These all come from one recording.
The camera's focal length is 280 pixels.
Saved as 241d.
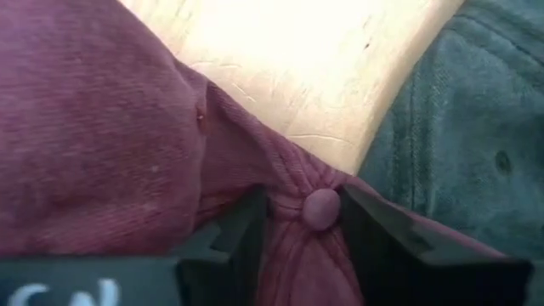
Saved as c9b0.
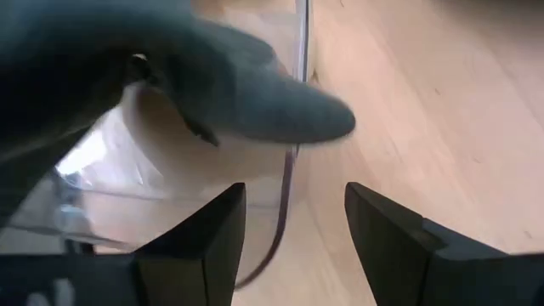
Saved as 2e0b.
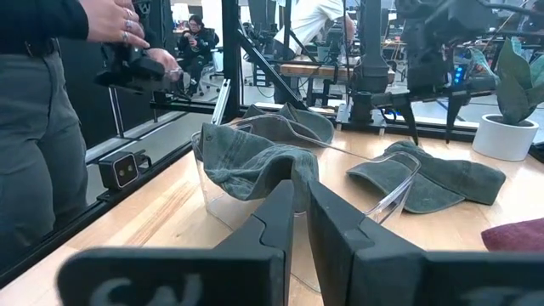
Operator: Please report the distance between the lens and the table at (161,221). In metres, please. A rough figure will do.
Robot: 0.37 m.
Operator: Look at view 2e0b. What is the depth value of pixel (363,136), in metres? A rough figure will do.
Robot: 0.73 m, roughly.
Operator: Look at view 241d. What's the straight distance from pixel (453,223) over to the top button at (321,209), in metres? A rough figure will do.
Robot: My estimate is 0.05 m.
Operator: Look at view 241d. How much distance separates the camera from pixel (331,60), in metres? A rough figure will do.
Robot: It's 0.10 m away.
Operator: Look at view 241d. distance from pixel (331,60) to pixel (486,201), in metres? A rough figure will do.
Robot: I'd say 0.08 m.
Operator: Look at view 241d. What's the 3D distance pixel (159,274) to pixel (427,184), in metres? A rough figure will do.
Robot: My estimate is 0.10 m.
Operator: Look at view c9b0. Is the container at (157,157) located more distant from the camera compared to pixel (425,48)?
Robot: Yes.
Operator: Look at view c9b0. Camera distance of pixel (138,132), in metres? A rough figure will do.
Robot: The depth is 0.23 m.
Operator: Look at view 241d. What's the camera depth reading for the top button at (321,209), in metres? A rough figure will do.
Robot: About 0.10 m.
